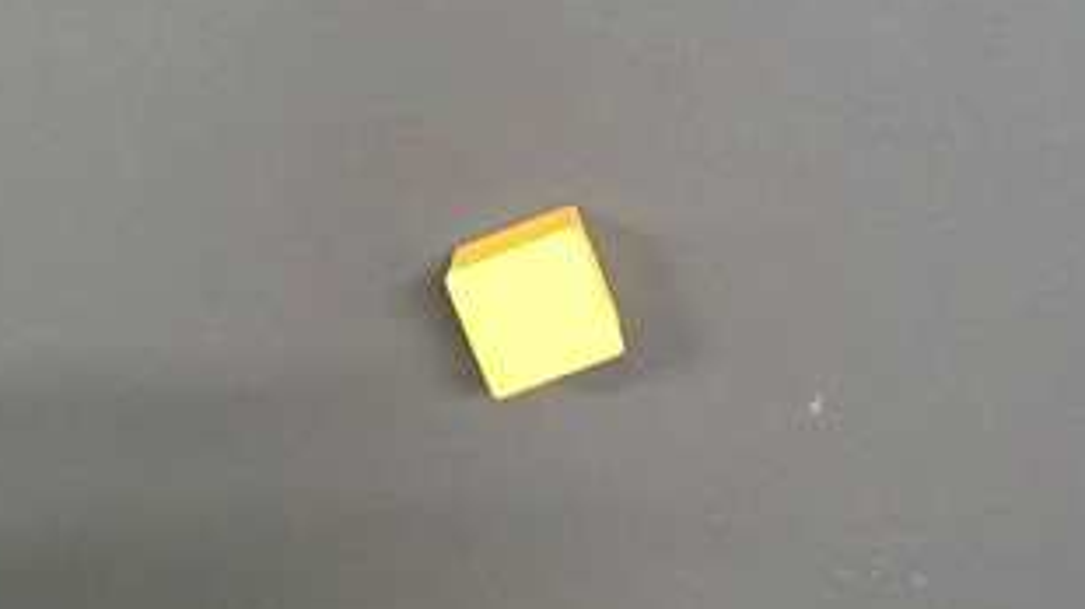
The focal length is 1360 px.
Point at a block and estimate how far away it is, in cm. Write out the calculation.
Location: (537, 306)
Endpoints: (505, 230), (563, 380)
Span in pixels = sqrt((563 - 505)^2 + (380 - 230)^2) = 161 px
True span ≈ 5.8 cm
Depth = focal length * true span / span in pixels = 1360 * 5.8 / 161 = 49.0 cm
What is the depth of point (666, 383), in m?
0.536
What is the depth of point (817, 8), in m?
0.500
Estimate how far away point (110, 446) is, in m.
0.548
